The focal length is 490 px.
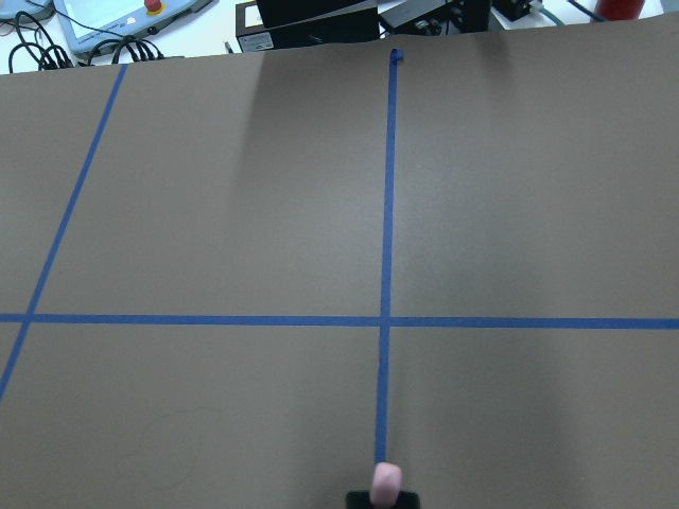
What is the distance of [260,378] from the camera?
0.476 meters

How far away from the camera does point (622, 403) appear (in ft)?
1.364

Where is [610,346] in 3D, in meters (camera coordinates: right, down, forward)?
(0.241, 0.084, 0.438)

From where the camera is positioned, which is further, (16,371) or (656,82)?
(656,82)

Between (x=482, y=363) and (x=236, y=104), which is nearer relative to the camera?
(x=482, y=363)

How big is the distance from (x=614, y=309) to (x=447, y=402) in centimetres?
17.8

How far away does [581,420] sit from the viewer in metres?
0.415

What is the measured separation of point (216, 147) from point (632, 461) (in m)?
0.546

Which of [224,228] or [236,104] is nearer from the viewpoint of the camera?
[224,228]

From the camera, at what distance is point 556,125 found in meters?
0.556

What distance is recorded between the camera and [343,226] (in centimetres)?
54.0

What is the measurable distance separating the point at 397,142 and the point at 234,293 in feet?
0.841

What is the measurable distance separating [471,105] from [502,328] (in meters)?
0.279

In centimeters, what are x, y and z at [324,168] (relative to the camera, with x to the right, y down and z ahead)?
(-2.0, -10.1, 58.1)

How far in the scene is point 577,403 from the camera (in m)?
0.421

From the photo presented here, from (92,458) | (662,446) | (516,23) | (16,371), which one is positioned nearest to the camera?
(662,446)

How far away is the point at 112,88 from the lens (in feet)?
2.326

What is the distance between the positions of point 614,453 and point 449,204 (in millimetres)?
275

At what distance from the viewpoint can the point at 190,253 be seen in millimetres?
556

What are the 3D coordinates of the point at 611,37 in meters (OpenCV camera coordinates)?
(0.334, -0.266, 0.602)

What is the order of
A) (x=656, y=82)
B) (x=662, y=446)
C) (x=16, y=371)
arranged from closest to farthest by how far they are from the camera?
(x=662, y=446) → (x=16, y=371) → (x=656, y=82)

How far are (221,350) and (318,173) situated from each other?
0.230 meters

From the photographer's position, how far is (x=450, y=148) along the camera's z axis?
0.565 meters
